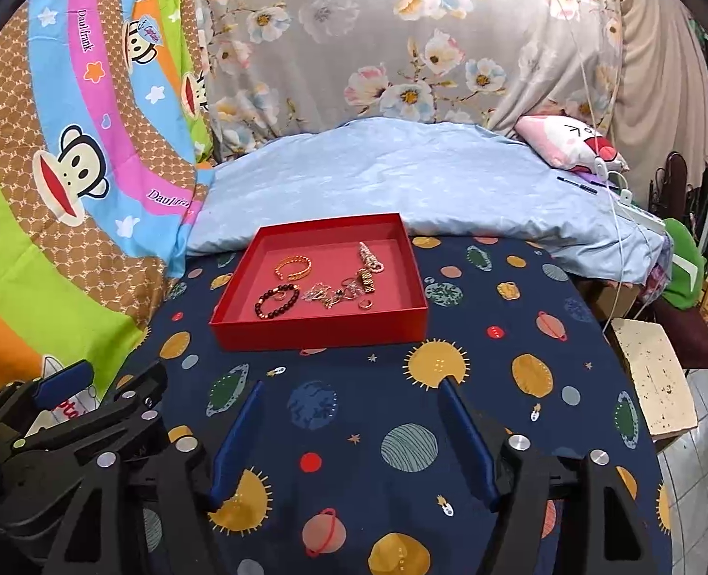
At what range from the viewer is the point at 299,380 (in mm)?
301

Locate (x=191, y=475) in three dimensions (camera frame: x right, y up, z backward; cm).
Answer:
(-4.4, -4.9, -6.0)

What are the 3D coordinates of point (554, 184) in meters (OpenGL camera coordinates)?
(0.559, 0.299, -0.672)

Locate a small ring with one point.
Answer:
(365,303)

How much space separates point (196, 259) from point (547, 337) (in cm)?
62.0

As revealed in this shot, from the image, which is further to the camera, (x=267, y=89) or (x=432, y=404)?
(x=267, y=89)

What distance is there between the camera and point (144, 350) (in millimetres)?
356

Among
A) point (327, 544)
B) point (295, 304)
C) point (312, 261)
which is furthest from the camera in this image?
point (312, 261)

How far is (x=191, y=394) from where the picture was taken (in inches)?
11.50

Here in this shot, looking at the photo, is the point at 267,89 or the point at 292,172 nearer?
the point at 292,172

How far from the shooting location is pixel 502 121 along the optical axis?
1.00 m

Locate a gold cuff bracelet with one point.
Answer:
(293,266)

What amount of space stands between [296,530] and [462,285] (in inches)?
14.02

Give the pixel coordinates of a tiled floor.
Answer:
[704,447]

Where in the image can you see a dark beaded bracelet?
(277, 301)

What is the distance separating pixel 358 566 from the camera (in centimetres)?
15.1

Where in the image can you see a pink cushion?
[569,141]

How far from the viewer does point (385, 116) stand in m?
1.09

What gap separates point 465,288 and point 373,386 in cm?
19.7

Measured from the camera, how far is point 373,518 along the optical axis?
184mm

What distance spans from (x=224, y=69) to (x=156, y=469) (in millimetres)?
1327

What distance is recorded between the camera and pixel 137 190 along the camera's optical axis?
20.80 inches

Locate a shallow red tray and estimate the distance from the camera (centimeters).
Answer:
[321,332], 31.5 centimeters
